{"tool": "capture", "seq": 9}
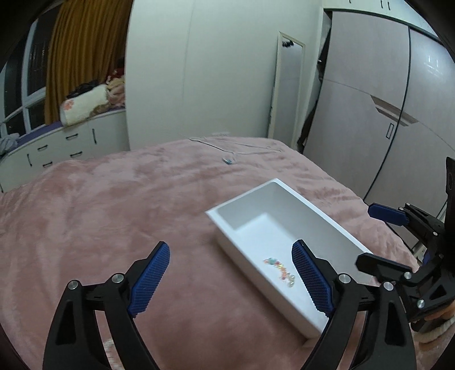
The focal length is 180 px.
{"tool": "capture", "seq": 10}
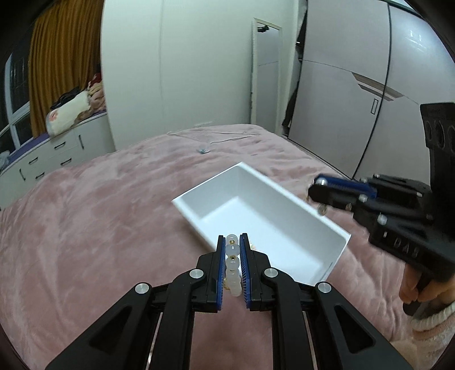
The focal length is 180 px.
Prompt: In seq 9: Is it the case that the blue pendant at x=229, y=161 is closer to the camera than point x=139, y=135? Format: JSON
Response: {"answer": true}

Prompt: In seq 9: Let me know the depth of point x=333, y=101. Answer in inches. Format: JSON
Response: {"answer_in": 52.1}

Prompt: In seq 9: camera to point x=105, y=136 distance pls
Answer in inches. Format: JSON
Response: {"answer_in": 43.4}

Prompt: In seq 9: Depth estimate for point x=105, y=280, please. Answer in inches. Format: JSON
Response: {"answer_in": 8.9}

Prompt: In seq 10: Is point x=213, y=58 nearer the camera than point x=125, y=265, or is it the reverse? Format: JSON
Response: {"answer": "point x=125, y=265"}

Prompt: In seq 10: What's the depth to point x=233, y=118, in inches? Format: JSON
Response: {"answer_in": 58.4}

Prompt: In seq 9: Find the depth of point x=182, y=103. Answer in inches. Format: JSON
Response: {"answer_in": 40.9}

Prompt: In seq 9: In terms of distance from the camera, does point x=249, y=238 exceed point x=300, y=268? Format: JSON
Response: {"answer": true}

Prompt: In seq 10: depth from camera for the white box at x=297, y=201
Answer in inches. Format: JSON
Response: {"answer_in": 12.3}

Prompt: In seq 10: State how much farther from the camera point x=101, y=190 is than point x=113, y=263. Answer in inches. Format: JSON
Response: {"answer_in": 5.4}

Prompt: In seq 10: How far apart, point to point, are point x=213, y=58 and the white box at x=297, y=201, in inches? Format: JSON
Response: {"answer_in": 50.8}

